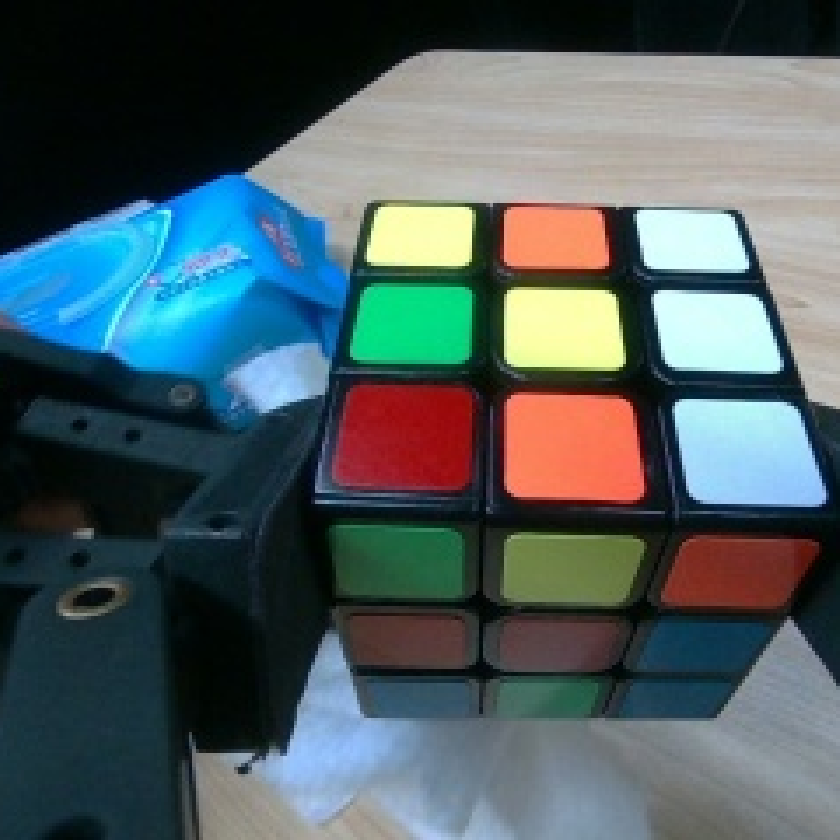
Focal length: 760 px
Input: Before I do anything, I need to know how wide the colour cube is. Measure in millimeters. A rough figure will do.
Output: 53 mm.
